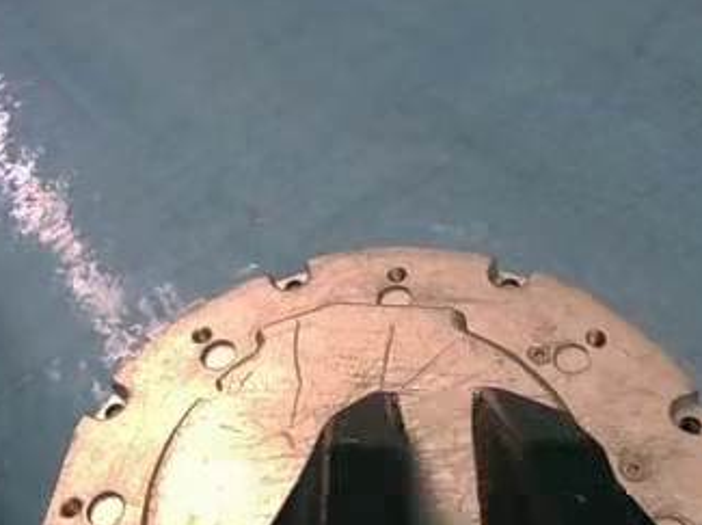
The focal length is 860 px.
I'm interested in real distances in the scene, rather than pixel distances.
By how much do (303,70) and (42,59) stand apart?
0.113 metres

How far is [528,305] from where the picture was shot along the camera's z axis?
0.390 feet

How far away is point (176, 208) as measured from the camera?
0.753ft

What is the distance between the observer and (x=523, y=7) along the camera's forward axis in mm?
254

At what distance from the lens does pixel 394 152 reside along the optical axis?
22.3 centimetres

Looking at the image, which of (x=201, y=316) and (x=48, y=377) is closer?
(x=201, y=316)

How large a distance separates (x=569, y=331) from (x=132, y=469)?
0.061m

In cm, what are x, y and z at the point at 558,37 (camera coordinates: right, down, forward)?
(5.7, -6.1, 23.9)

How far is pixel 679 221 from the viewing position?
181mm

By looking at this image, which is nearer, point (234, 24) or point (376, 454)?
point (376, 454)

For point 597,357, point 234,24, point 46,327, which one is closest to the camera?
point 597,357

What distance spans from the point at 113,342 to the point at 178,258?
0.092 ft

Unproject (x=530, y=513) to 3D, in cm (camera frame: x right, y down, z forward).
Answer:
(1.6, 2.2, 7.4)

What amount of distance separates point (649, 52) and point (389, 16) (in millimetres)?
83

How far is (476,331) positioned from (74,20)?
10.44 inches

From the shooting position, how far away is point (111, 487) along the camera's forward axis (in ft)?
0.361

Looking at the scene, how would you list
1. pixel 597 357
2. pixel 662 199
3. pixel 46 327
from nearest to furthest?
pixel 597 357 < pixel 662 199 < pixel 46 327

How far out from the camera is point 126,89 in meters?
0.282

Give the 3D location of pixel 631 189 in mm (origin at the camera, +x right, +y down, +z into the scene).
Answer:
(62, -16, 191)

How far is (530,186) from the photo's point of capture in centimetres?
20.0

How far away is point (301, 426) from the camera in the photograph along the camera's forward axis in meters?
0.108

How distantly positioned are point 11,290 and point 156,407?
0.397ft
